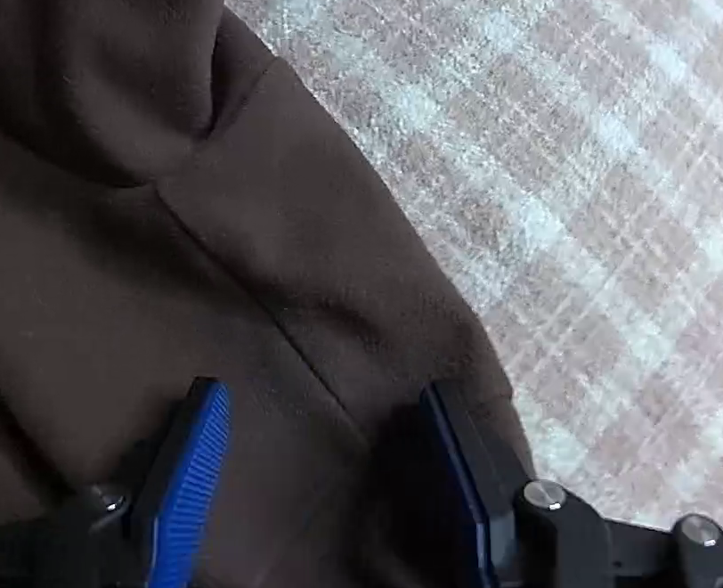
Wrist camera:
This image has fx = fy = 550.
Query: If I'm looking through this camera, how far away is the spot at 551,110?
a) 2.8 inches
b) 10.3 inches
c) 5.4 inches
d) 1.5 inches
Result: c) 5.4 inches
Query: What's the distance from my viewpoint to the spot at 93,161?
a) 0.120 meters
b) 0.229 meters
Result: a) 0.120 meters
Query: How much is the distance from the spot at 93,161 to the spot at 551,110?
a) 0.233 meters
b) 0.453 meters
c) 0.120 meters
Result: c) 0.120 meters
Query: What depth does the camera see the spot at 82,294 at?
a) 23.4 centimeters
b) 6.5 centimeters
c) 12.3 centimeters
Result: c) 12.3 centimeters
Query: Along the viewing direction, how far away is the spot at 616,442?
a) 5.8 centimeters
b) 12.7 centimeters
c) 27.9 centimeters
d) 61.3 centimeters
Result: b) 12.7 centimeters
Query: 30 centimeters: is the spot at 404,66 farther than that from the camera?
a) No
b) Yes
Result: a) No
